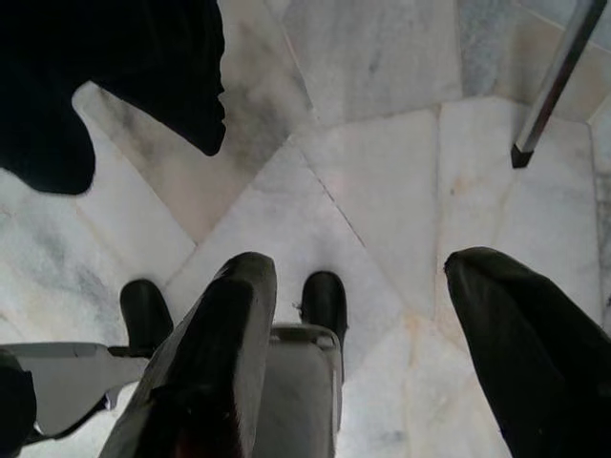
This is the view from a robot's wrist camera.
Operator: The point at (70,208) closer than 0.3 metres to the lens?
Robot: no
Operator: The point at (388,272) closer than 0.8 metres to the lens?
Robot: yes
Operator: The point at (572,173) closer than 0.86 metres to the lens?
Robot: yes
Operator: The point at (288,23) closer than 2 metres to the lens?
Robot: yes
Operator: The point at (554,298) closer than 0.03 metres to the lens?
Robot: no
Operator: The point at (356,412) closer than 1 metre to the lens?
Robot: yes
